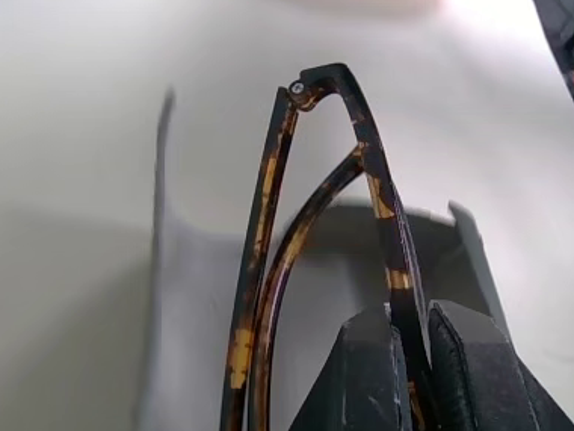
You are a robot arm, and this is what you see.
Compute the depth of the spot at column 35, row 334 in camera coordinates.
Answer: It's about 13.8 cm away.
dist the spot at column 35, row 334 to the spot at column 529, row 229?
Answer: Approximately 17.6 cm.
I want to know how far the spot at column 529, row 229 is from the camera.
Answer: That's 22.7 cm.
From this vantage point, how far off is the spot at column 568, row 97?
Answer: 30.9 cm or so.
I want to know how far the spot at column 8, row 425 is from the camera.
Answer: Somewhere near 12.5 cm.
